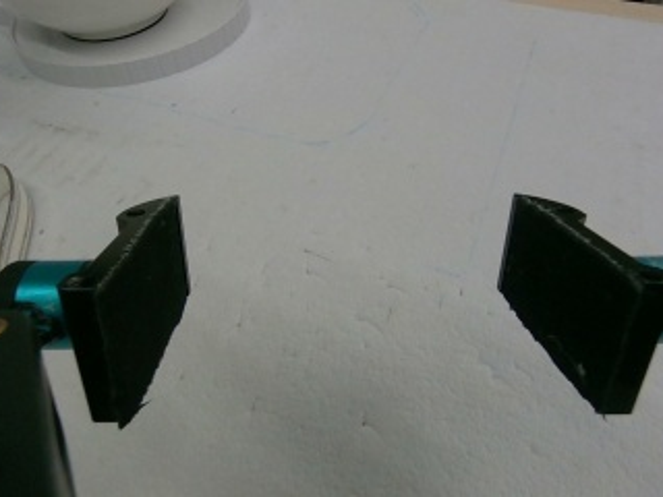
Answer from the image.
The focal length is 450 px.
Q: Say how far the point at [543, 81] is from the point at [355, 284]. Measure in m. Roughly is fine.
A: 0.18 meters
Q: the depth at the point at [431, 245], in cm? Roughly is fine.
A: 19 centimeters
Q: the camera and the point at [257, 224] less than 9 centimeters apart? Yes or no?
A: no
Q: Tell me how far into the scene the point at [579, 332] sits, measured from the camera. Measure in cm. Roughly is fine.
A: 9 centimeters
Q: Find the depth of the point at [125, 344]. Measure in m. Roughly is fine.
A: 0.08 meters
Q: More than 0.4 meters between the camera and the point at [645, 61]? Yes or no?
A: no
